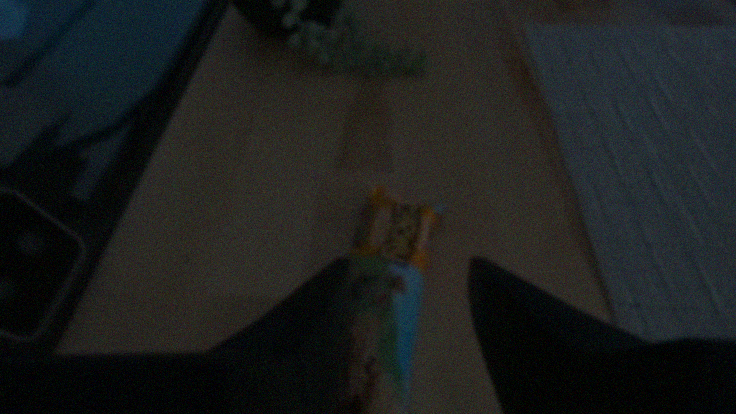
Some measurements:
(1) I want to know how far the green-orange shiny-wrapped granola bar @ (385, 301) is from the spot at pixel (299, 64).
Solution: about 20 centimetres
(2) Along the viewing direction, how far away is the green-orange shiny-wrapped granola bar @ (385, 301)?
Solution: about 14 centimetres
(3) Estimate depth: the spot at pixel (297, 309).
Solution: about 7 centimetres
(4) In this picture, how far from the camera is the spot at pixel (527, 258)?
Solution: about 17 centimetres
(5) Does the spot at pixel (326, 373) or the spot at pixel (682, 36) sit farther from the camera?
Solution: the spot at pixel (682, 36)
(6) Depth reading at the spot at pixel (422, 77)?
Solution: about 25 centimetres
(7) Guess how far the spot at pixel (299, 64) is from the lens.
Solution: about 27 centimetres
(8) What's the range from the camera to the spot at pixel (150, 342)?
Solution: about 15 centimetres
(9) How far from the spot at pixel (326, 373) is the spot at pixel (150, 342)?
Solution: about 11 centimetres
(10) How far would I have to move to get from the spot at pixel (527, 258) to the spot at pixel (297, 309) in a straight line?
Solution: about 13 centimetres
